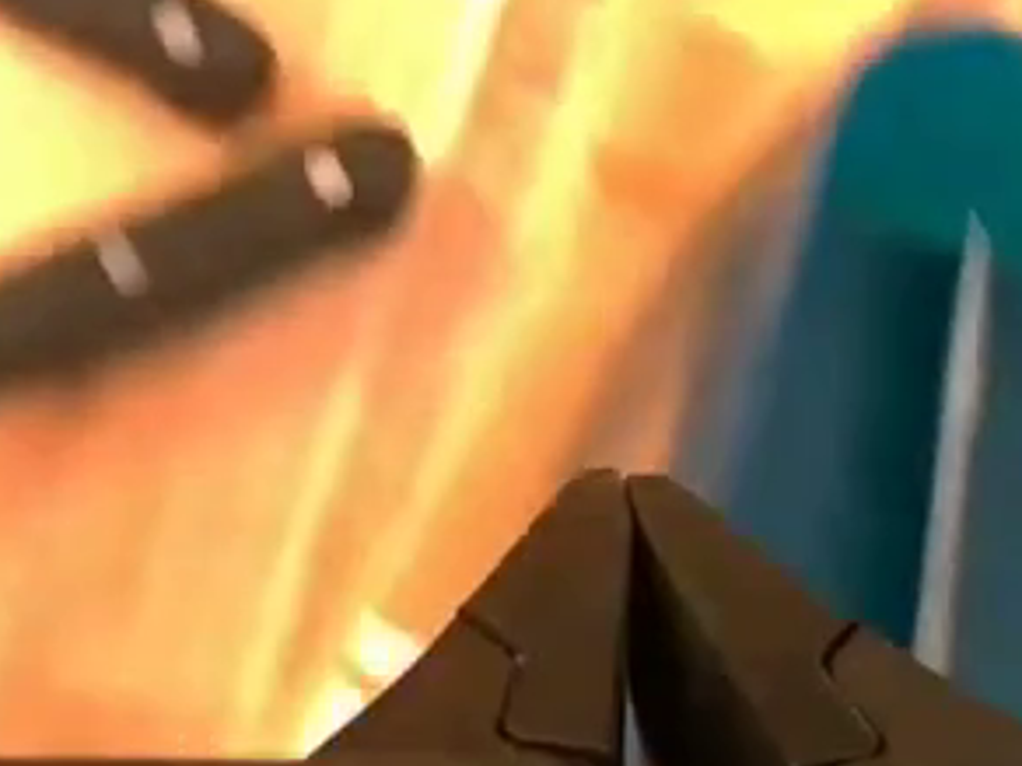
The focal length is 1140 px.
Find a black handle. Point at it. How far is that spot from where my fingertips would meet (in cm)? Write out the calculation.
Where the fingertips would meet: at (613, 534), depth ≈ 11.0 cm
Black handle: at (162, 267), depth ≈ 19.0 cm
Ahead = object depth - fingertip depth = 19.0 - 11.0 = 8.0 cm
Right of the fingertips ≈ -6.8 cm
Down from the fingertips ≈ -3.1 cm
Distance = √(ahead² + right² + down²) = √(8.0² + (-6.8)² + (-3.1)²) = 10.9 cm
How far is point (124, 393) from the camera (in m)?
0.203
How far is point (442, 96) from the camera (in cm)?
21.1
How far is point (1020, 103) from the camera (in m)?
0.184
